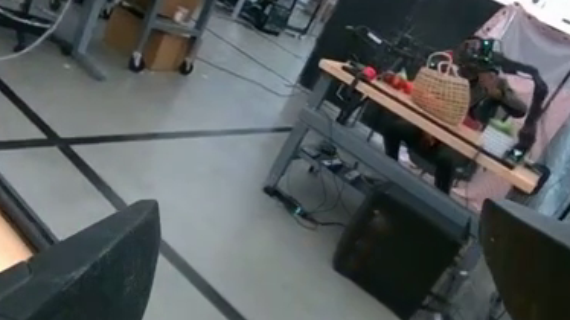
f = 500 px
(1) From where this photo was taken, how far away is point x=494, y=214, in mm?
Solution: Approx. 103 millimetres
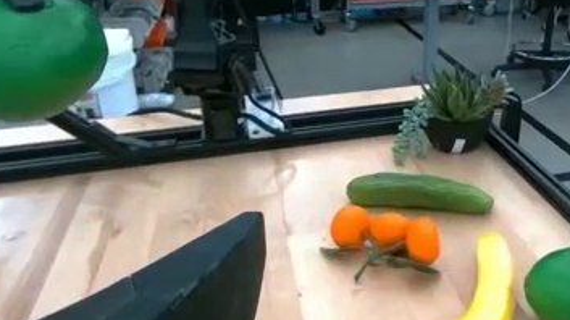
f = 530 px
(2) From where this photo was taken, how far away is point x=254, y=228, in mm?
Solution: Approx. 100 millimetres
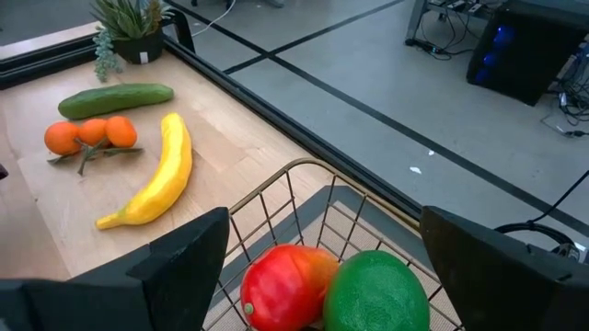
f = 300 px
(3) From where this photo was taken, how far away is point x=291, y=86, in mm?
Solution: Approx. 2008 millimetres
